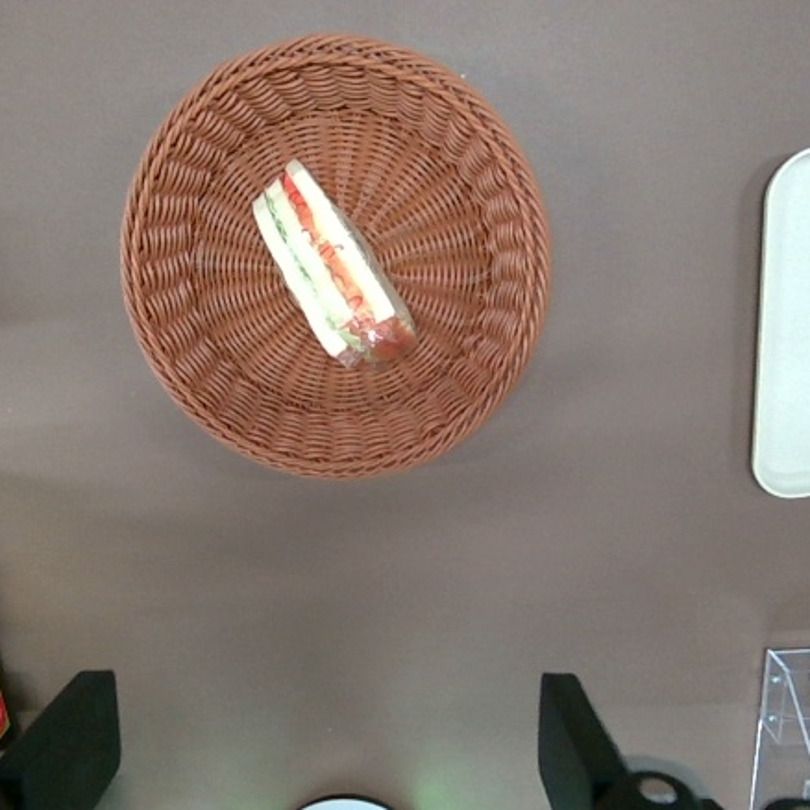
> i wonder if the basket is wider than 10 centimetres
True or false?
true
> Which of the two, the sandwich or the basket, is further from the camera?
the basket
